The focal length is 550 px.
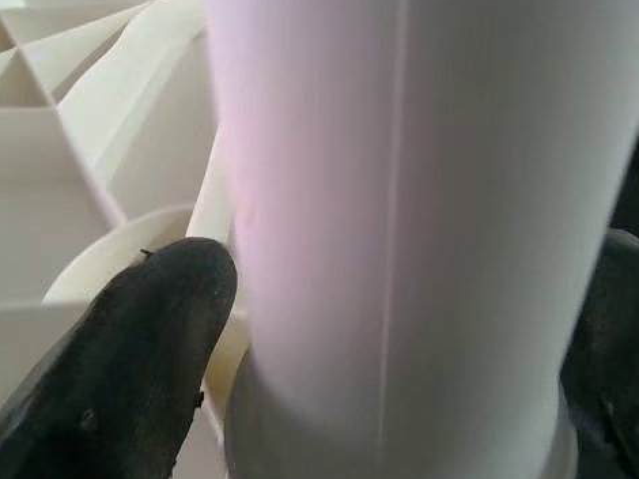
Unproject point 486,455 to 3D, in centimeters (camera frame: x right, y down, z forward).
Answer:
(2.0, 2.5, 6.5)

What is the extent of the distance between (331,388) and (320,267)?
0.050ft

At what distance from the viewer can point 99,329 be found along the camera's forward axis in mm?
69

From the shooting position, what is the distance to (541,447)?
72mm

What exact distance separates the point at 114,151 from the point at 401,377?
229mm

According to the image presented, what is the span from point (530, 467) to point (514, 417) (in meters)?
0.01

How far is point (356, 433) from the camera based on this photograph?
65 millimetres

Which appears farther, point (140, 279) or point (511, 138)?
point (140, 279)

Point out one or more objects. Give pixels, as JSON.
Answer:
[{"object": "leg", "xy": [427, 158]}]

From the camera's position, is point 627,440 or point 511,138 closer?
point 511,138

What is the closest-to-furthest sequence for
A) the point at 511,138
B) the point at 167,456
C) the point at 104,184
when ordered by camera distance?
the point at 511,138 < the point at 167,456 < the point at 104,184

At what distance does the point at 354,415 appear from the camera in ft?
0.21

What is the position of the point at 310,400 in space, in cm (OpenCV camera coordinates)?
(-0.1, 2.0, 6.9)

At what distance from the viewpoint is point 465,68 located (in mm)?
49

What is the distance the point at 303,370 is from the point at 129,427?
0.069 feet

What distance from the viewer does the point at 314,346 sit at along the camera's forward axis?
2.57 inches

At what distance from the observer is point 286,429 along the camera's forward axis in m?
0.07

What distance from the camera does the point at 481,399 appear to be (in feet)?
0.20
